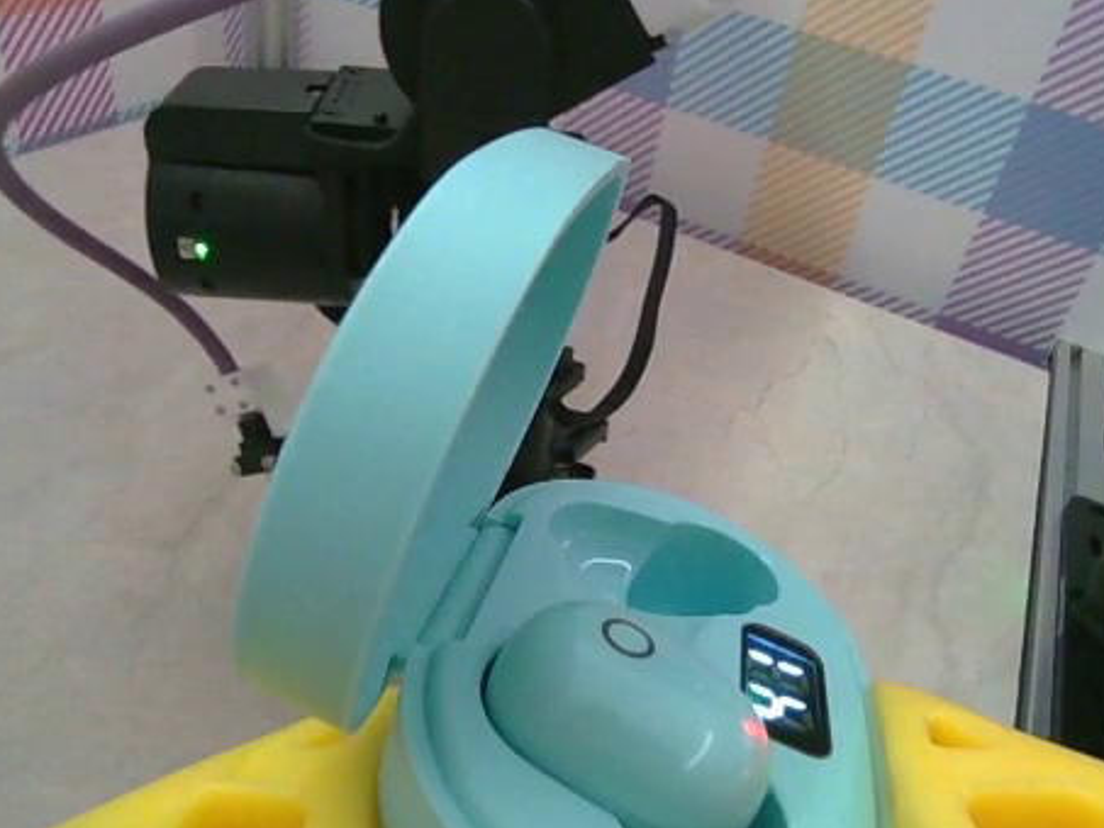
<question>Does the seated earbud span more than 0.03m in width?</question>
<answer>No</answer>
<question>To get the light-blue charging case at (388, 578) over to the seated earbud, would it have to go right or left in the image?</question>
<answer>Right</answer>
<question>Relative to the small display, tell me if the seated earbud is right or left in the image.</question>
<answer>Left</answer>
